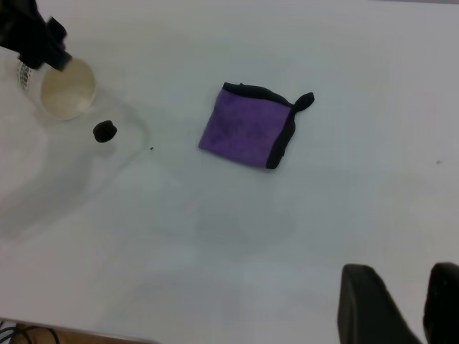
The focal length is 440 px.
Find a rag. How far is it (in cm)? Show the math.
Pixel: (247, 132)
Endpoints: (215, 104), (292, 135)
Apparent span = √((292 - 215)² + (135 - 104)²) = 83 px
Physical span ≈ 12.0 cm
Depth = focal length × physical span / apparent span = 440 × 12.0 / 83 = 63.6 cm
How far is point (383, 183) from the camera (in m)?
0.54
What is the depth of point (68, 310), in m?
0.48
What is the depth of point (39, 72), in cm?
56.2
